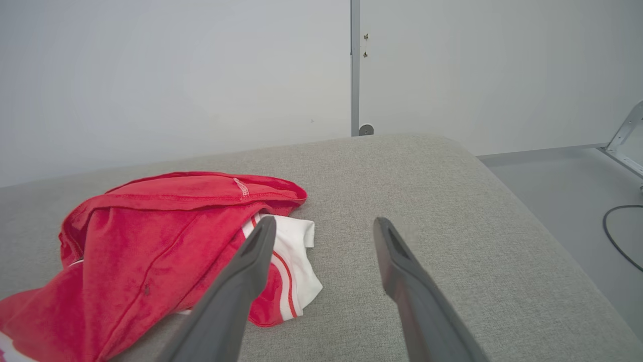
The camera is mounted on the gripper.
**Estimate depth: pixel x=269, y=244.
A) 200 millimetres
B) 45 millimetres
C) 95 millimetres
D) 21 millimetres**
C

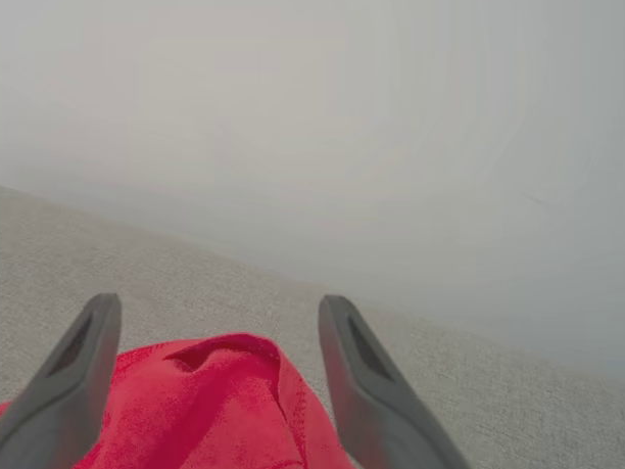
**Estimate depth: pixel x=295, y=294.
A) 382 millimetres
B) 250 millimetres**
A

